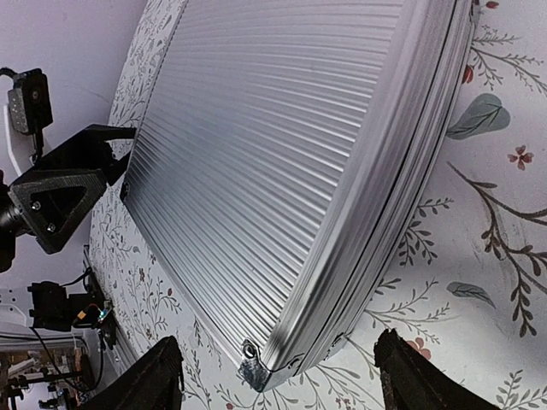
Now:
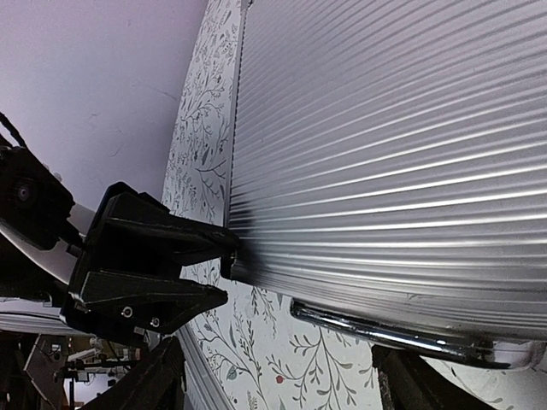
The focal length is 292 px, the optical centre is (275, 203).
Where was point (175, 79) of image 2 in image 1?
[108, 79]
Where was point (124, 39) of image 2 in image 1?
[58, 35]
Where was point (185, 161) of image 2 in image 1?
hidden
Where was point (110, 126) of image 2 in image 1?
hidden
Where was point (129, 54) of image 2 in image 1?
[62, 51]
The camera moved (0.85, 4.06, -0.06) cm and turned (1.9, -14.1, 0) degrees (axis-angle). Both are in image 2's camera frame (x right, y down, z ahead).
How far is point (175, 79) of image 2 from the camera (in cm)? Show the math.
In image 1: (108, 79)
Lens distortion: too large to triangulate
Estimated depth ≈ 66.2 cm
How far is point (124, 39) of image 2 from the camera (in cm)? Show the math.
In image 1: (58, 35)
Lens distortion: too large to triangulate
Estimated depth ≈ 56.7 cm
